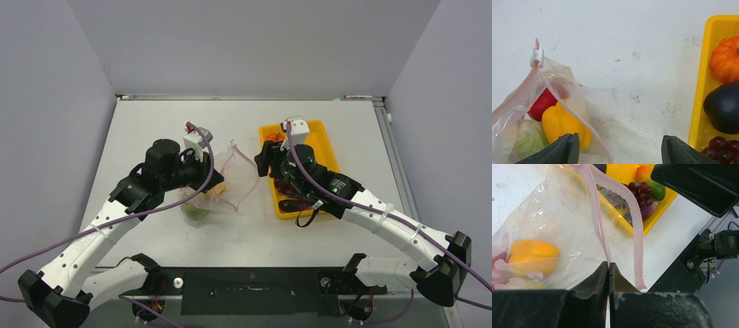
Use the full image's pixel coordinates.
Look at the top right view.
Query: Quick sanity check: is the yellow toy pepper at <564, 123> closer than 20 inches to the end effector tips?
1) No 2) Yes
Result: 2)
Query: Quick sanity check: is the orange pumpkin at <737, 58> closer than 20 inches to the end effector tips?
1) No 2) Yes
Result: 2)
